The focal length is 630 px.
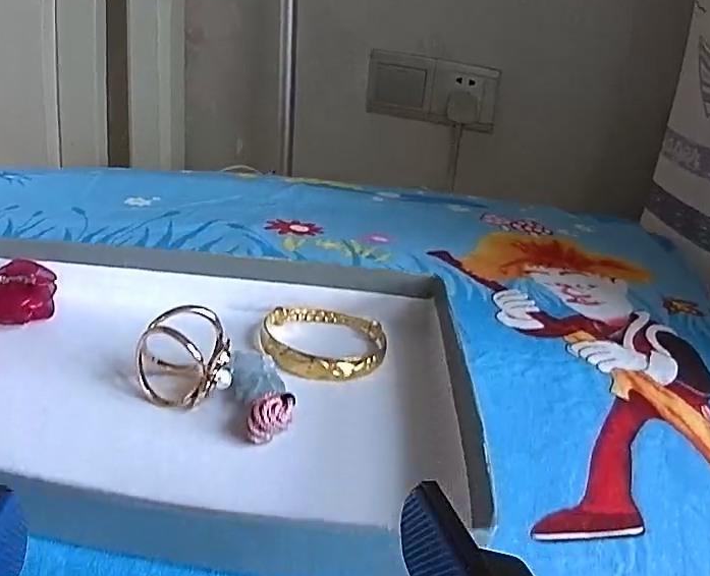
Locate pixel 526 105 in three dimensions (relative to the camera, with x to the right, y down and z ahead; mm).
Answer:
(243, -249, 821)

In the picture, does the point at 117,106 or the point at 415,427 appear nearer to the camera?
the point at 415,427

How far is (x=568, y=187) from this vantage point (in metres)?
0.853

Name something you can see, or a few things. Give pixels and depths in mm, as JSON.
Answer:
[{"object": "tray", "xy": [211, 531], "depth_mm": 167}]

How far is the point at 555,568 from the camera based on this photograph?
0.648 ft

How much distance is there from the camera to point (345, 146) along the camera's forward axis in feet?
2.897

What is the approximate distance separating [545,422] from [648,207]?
46.0cm

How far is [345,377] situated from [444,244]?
21.1 centimetres

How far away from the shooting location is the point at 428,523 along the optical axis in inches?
4.08

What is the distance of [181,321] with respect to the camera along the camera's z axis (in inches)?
11.84

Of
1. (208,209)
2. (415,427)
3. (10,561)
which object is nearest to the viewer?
(10,561)

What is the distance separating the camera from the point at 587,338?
356 millimetres

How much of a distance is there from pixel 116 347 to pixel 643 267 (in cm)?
41.8

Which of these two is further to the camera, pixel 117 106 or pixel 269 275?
pixel 117 106

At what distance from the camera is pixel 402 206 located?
0.529 metres

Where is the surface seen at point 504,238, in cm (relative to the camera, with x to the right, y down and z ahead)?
(12.0, -4.0, 49.0)

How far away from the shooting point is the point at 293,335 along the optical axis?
12.03 inches

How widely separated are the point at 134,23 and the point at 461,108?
462 millimetres
